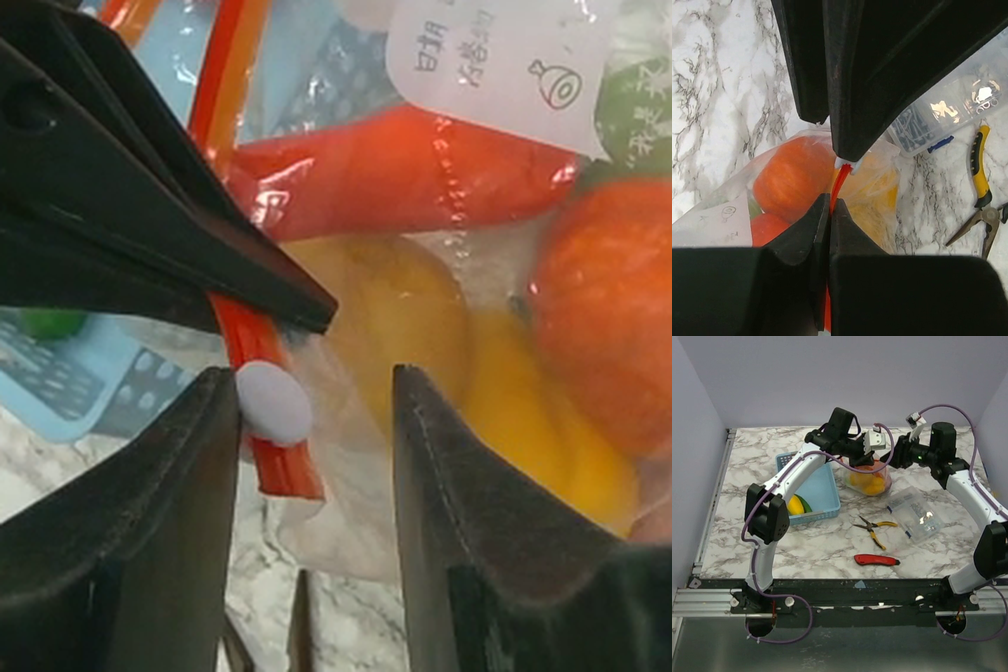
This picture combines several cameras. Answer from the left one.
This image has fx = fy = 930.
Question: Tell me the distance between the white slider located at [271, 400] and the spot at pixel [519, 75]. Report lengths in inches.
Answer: 4.1 in

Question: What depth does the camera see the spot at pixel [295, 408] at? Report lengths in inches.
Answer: 6.2 in

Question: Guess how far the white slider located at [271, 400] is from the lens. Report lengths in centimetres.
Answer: 15.5 cm

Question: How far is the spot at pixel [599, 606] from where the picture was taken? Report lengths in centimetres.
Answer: 3.6 cm

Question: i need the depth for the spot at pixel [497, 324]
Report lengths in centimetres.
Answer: 25.5 cm

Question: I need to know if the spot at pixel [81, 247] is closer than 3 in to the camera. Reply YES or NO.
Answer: NO

